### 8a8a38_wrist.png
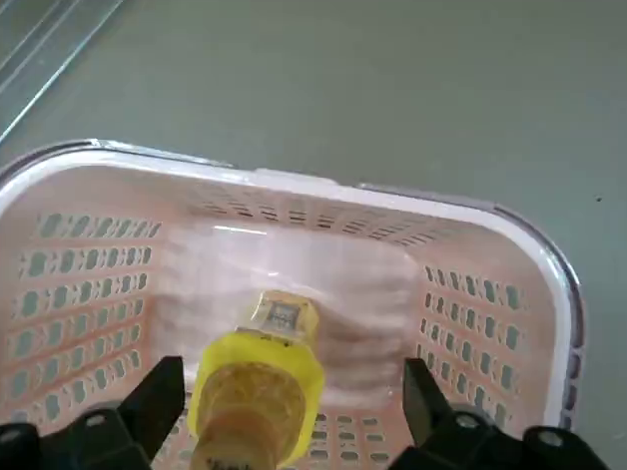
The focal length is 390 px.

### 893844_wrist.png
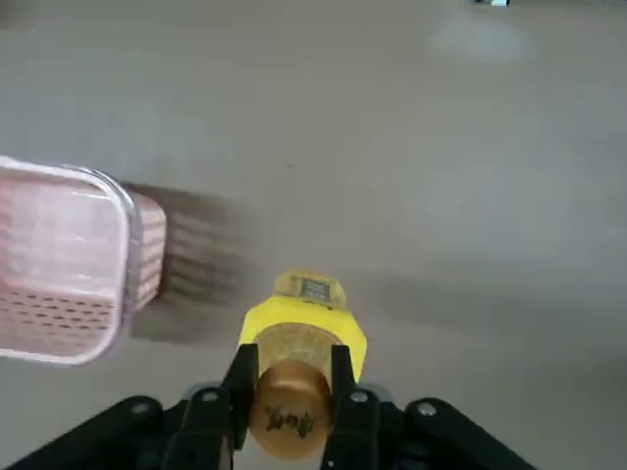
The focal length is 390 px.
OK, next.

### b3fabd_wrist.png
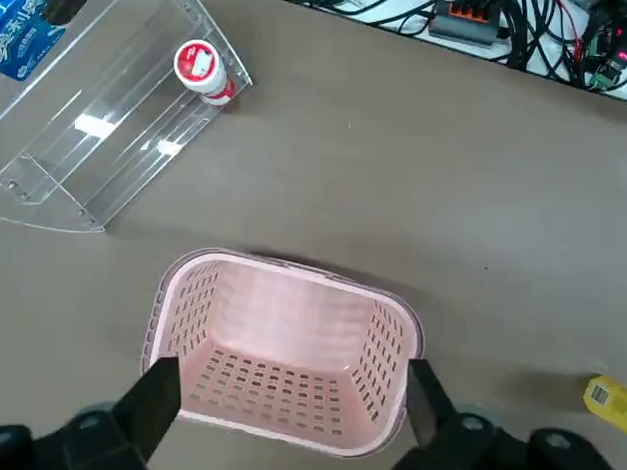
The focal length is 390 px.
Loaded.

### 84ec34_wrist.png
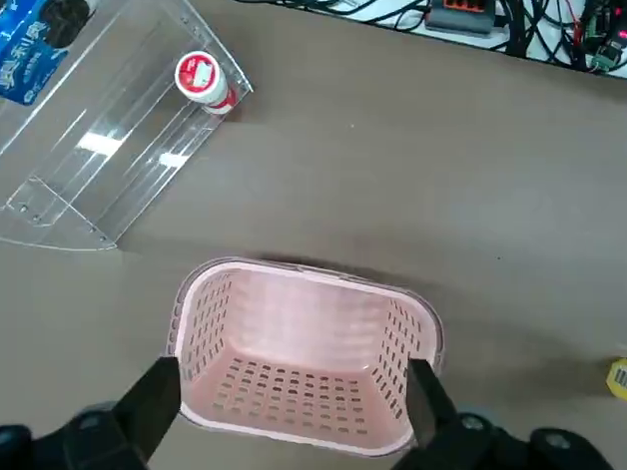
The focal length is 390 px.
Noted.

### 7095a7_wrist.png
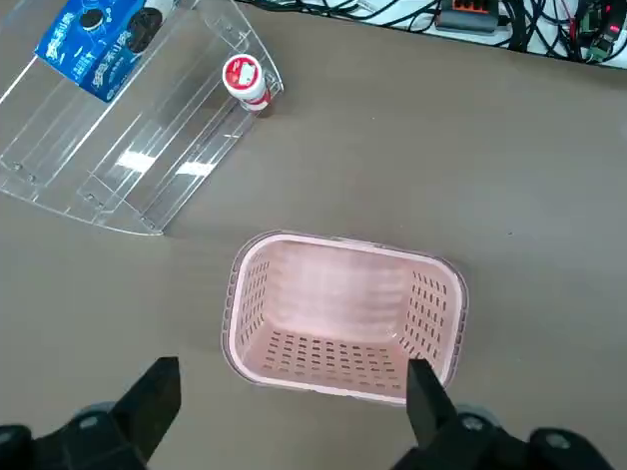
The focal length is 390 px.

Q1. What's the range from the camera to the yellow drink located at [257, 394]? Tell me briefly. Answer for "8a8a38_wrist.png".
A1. 15.7 cm, roughly.

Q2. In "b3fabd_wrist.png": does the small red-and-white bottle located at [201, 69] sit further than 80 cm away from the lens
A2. no

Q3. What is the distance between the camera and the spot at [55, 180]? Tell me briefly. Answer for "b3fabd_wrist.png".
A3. Approximately 57.2 cm.

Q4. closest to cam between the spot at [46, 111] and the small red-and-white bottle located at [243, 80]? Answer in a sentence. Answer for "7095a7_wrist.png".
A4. The small red-and-white bottle located at [243, 80] is closest.

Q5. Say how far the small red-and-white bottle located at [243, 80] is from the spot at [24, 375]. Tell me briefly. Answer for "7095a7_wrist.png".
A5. approx 62.3 cm

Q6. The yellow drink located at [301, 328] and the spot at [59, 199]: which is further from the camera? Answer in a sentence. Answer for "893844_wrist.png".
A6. The spot at [59, 199] is more distant.

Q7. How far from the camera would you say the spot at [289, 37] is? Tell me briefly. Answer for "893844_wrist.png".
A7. Around 53.3 cm.

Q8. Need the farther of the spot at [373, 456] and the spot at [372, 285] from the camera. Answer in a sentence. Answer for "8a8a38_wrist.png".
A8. It's the spot at [372, 285].

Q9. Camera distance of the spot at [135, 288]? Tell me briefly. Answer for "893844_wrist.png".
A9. Maybe 38.1 cm.

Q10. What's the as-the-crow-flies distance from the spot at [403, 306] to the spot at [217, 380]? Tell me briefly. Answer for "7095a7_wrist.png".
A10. Best guess: 34.5 cm.

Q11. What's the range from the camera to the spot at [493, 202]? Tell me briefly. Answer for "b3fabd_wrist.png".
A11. Maybe 59.0 cm.

